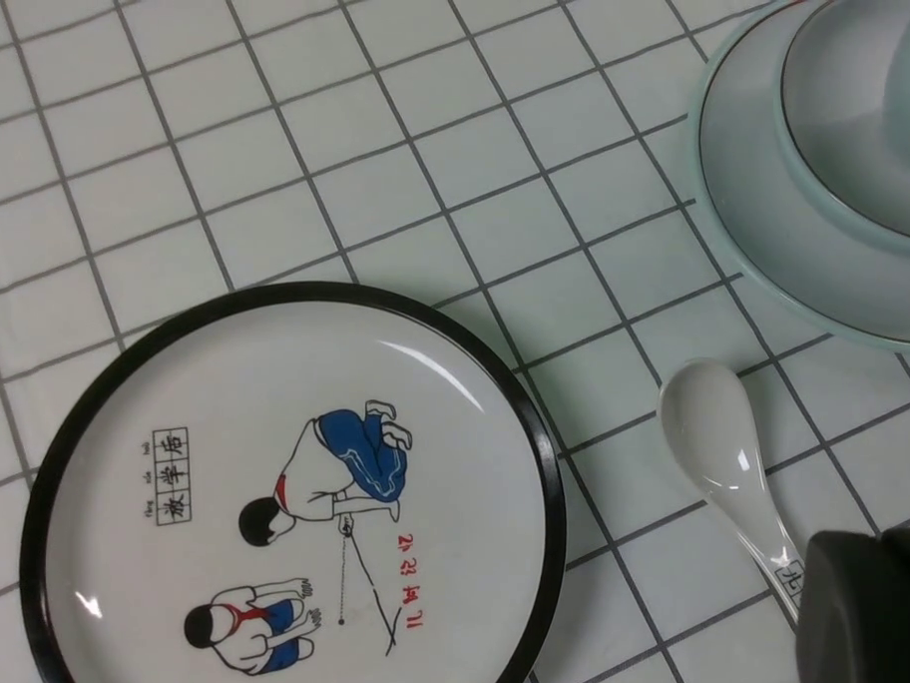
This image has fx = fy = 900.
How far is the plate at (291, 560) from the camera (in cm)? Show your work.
Actual size ≈ 18.7 cm
Edges: (30, 500), (563, 500)
Size in pixels = 563 − 30 = 533 px
Distance = focal length × actual size ÷ size in pixels = 900 × 18.7 ÷ 533 = 31.6 cm
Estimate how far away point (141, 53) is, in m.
0.408
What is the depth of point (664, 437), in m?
0.339
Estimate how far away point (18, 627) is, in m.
0.323
